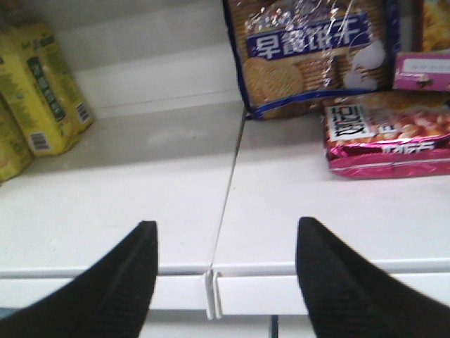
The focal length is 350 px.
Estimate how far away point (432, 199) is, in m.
0.267
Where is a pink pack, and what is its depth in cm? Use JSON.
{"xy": [387, 137], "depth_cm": 28.1}
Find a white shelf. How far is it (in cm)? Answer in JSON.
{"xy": [141, 204], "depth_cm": 35.5}
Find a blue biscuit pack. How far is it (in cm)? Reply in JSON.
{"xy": [313, 57], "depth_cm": 40.8}
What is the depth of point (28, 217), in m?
0.381
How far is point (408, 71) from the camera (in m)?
0.325
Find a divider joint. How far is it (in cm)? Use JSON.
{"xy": [214, 291], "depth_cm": 25.5}
